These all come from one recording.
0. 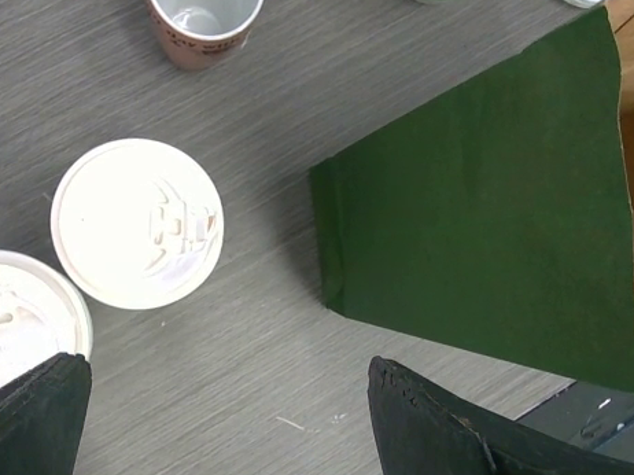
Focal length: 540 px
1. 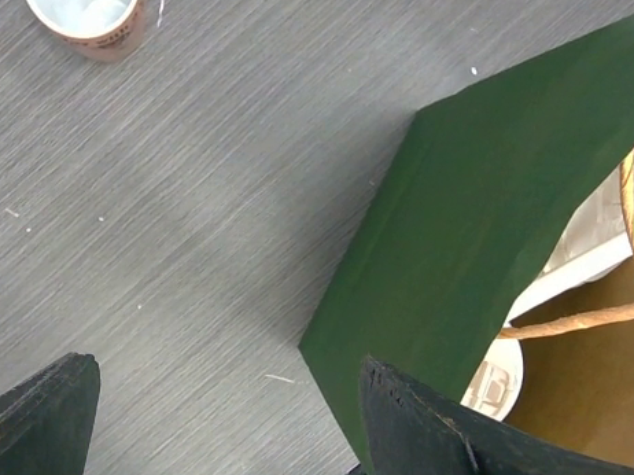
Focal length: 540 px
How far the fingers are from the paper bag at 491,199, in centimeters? 13.4 cm
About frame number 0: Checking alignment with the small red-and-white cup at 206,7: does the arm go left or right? Left
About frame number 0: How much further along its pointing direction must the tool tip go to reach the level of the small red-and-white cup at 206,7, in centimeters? 31.4 cm
